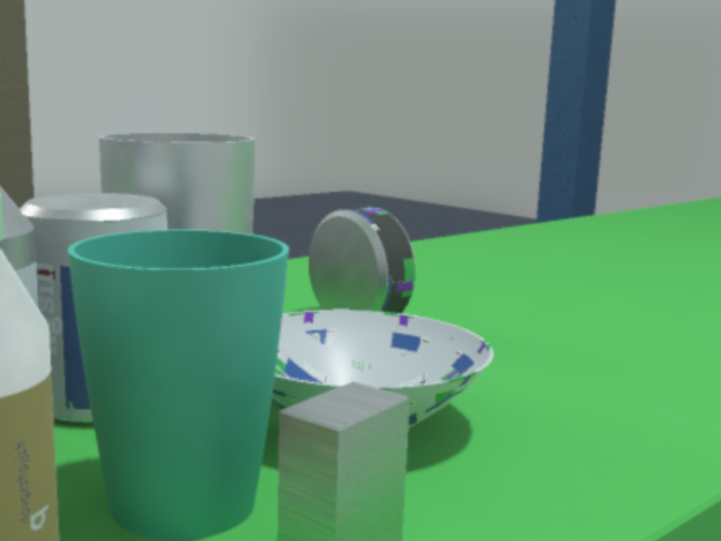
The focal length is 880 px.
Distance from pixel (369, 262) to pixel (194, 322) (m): 0.31
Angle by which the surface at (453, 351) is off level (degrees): 51
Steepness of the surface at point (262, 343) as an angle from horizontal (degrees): 84
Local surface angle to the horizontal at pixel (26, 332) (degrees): 63
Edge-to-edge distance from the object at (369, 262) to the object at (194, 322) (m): 0.23
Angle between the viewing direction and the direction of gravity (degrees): 78
